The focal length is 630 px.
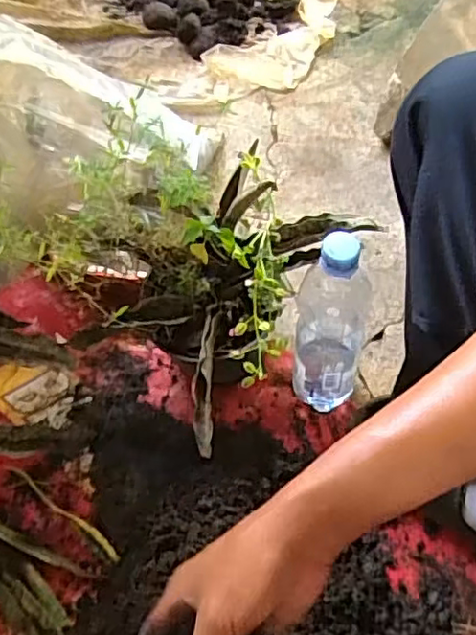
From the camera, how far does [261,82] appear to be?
3.179ft

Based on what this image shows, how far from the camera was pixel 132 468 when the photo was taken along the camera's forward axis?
658 mm

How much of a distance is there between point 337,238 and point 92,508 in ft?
1.174

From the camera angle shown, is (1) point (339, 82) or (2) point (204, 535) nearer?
(2) point (204, 535)

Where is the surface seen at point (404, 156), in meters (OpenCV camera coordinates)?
(0.114, -0.110, 0.413)

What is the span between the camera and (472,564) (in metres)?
0.607

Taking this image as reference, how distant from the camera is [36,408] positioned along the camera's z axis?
2.374 ft

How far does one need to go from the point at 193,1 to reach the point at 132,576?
89.4 cm

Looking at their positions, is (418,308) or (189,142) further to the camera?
(189,142)

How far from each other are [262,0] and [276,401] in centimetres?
76.9

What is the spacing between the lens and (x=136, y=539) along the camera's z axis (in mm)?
623

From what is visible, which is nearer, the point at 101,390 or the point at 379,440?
the point at 379,440

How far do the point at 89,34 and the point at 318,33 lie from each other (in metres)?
0.398

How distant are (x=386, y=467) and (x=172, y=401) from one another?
389 mm

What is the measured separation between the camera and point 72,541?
0.649 metres

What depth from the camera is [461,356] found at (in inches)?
14.29

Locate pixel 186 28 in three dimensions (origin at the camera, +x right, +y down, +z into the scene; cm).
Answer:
(-8.9, -49.4, 102.1)

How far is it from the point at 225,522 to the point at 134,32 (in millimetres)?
824

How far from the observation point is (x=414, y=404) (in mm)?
364

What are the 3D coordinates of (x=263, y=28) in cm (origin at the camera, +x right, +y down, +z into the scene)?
(4.5, -50.5, 103.6)

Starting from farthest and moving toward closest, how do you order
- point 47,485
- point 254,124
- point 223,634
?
1. point 254,124
2. point 47,485
3. point 223,634

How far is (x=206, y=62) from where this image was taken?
977 mm

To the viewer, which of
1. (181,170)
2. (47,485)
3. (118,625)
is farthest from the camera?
(181,170)
